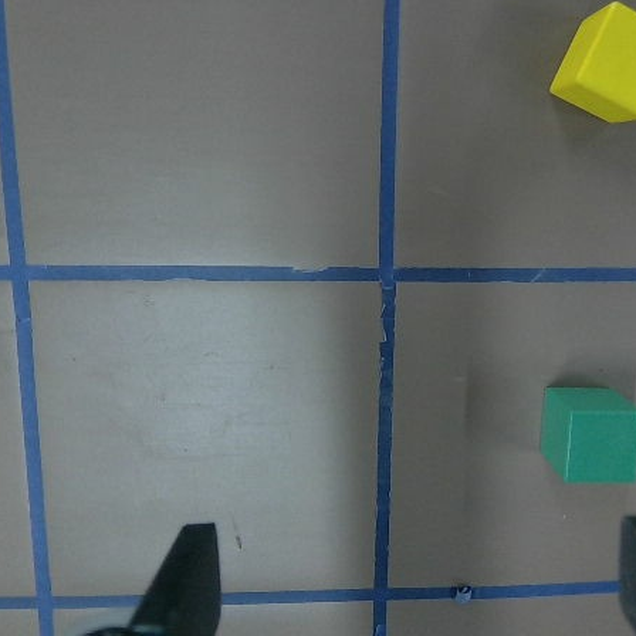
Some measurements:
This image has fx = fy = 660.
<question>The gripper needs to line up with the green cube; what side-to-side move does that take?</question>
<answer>It comes to 13.4 centimeters right.</answer>
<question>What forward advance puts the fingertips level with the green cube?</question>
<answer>The green cube is 25.5 centimeters ahead.</answer>
